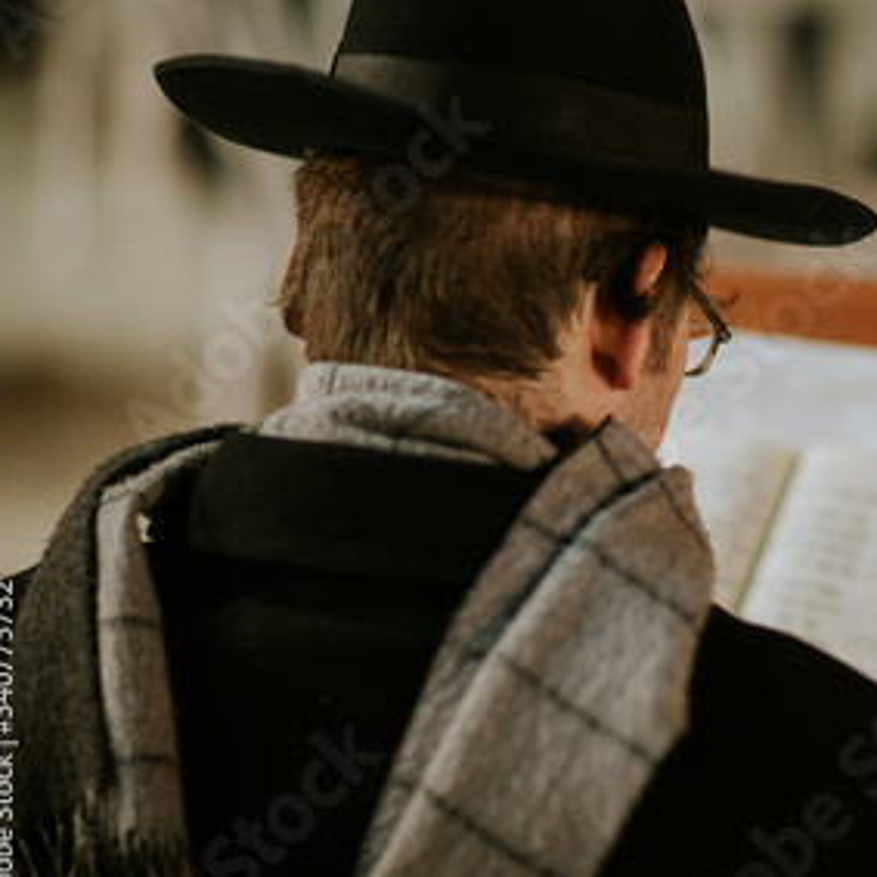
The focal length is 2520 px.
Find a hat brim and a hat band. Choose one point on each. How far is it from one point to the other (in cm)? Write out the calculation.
Hat brim: pixel (404, 137), depth ≈ 103.2 cm
Hat band: pixel (537, 110), depth ≈ 105.9 cm
Gap across the image ≈ 5.5 cm
Depth gap = 105.9 - 103.2 = 2.7 cm
Distance = √(gap across the image² + depth gap²) = √(5.5² + 2.7²) = 6.1 cm
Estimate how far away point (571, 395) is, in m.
1.06
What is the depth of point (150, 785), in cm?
98.9
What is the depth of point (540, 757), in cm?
97.9
